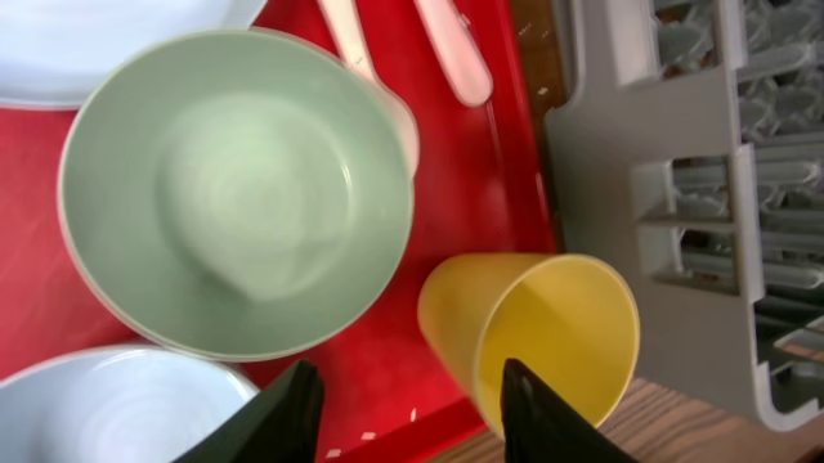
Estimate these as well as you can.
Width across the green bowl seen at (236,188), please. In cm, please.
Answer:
approx. 11.6 cm
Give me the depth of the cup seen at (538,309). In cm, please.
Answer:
approx. 20.5 cm
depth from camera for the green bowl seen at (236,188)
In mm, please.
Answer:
approx. 184 mm
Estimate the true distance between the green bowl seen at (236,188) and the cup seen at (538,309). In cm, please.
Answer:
approx. 15.2 cm
